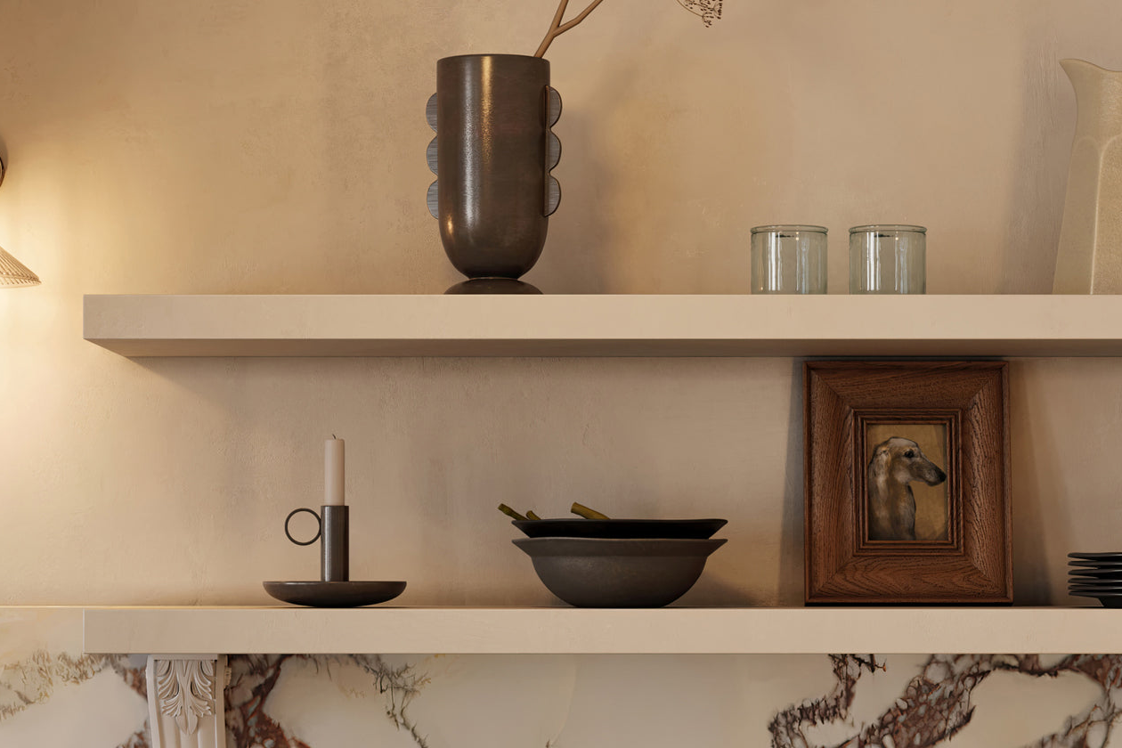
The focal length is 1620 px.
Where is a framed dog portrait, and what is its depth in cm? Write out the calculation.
Pixel: (906, 481)
Endpoints: (902, 361), (908, 600)
Size in the image = √((908 − 902)² + (600 − 361)²) = 239 px
Real size ≈ 27.4 cm
Depth = focal length × real size / size in the image = 1620 × 27.4 / 239 = 185.7 cm
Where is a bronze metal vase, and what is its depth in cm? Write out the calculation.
Pixel: (491, 166)
Endpoints: (491, 55), (495, 291)
Size in the image = √((495 − 491)² + (291 − 55)²) = 236 px
Real size ≈ 25.7 cm
Depth = focal length × real size / size in the image = 1620 × 25.7 / 236 = 176.4 cm
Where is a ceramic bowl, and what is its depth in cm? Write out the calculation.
Pixel: (617, 569)
Endpoints: (532, 566), (704, 567)
Size in the image = √((704 − 532)² + (567 − 566)²) = 172 px
Real size ≈ 18.1 cm
Depth = focal length × real size / size in the image = 1620 × 18.1 / 172 = 170.5 cm
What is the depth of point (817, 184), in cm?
193.1
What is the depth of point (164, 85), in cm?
194.3
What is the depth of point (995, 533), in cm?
183.8
